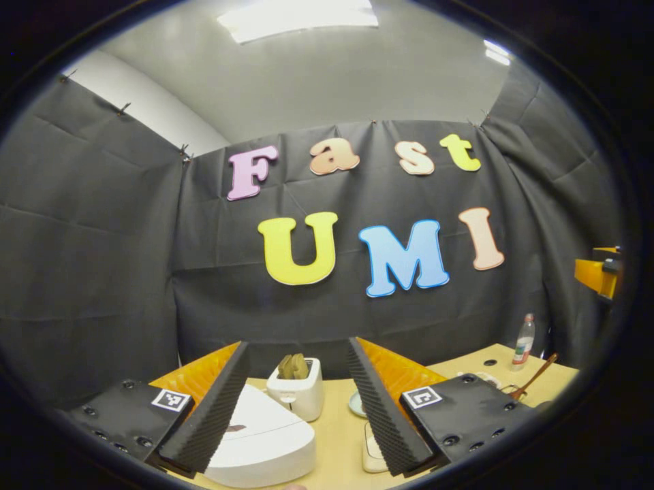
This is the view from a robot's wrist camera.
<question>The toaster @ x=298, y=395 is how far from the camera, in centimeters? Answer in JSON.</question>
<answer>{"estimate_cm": 39.3}</answer>
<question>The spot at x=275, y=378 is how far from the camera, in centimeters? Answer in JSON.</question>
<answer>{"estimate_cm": 45.3}</answer>
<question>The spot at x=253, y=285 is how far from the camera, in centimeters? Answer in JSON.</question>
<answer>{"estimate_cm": 89.9}</answer>
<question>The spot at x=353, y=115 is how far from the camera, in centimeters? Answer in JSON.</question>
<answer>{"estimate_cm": 242.5}</answer>
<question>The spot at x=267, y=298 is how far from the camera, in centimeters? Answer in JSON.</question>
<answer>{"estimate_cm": 88.1}</answer>
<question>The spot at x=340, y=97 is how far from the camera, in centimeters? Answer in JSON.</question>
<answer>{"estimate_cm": 209.8}</answer>
